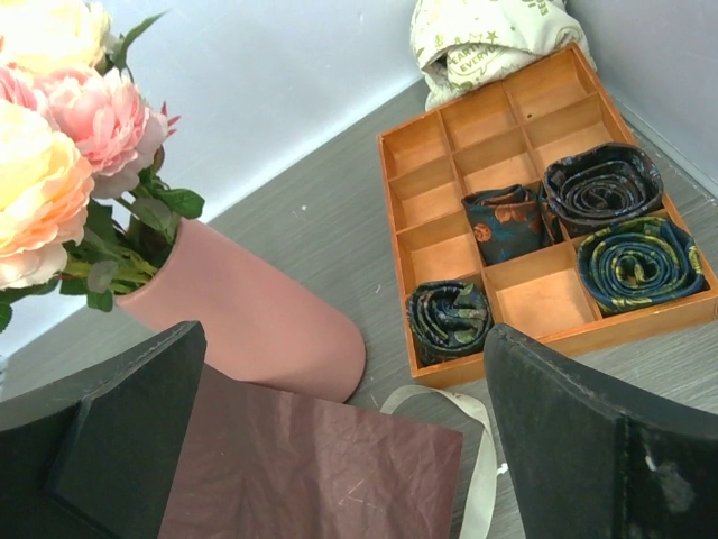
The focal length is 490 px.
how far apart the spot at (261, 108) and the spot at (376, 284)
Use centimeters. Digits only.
34.3

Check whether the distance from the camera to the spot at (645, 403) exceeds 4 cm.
yes

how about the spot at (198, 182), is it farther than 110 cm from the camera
no

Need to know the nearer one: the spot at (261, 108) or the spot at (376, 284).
spot at (376, 284)

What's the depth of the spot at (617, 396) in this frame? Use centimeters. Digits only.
8.8

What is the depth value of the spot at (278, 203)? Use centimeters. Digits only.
76.4

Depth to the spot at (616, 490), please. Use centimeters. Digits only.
7.7

